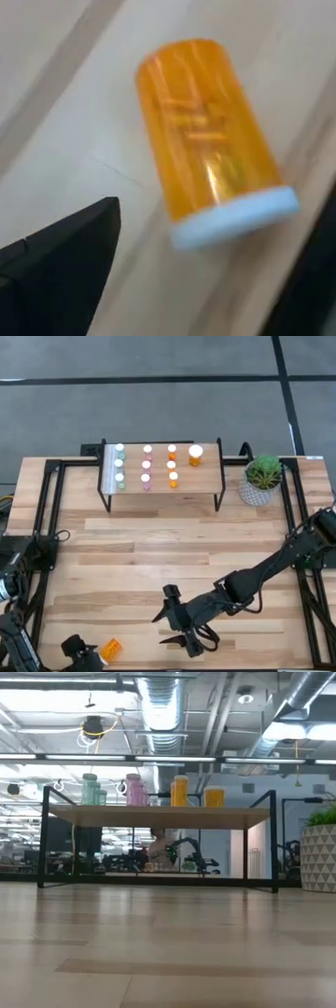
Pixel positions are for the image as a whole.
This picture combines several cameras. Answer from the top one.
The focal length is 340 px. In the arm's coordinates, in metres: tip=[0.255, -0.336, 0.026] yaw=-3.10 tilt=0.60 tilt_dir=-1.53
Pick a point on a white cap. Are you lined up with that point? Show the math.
White cap: at (235, 217)
Where the gripper would land if lowered straight down: (237, 211)
Error right in the picture ≈ -0.002 m
Error up in the picture ≈ -0.003 m
Picture right, in the arm's axes = (cos(yaw), sin(yaw)) = (cos(-3.10), sin(-3.10)) = (-0.999, -0.042)
Picture up, in the arm's axes = (-sin(yaw), cos(yaw)) = (0.042, -0.999)
Move = error right × picture right + error up × picture up = -0.002 × (-0.999, -0.042) + (-0.003) × (0.042, -0.999) = (0.002, 0.003) m
Target = tip + move = (0.255, -0.336) + (0.002, 0.003) = (0.257, -0.333) m
Distance to move = √(0.002² + 0.003²) = 0.004 m
Lined up (within 0.02 m)? 0.004 < 0.02, so yes
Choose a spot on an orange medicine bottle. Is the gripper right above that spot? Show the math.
Orange medicine bottle: at (209, 140)
Where the gripper would land if lowered straight down: (237, 211)
Error right in the picture ≈ -0.009 m
Error up in the picture ≈ 0.021 m
Picture right, in the arm's axes = (cos(yaw), sin(yaw)) = (cos(-3.10), sin(-3.10)) = (-0.999, -0.042)
Picture up, in the arm's axes = (-sin(yaw), cos(yaw)) = (0.042, -0.999)
Move = error right × picture right + error up × picture up = -0.009 × (-0.999, -0.042) + 0.021 × (0.042, -0.999) = (0.010, -0.021) m
Target = tip + move = (0.255, -0.336) + (0.010, -0.021) = (0.265, -0.357) m
Distance to move = √(0.010² + (-0.021)²) = 0.023 m
Lined up (within 0.02 m)? 0.023 ≥ 0.02, so no
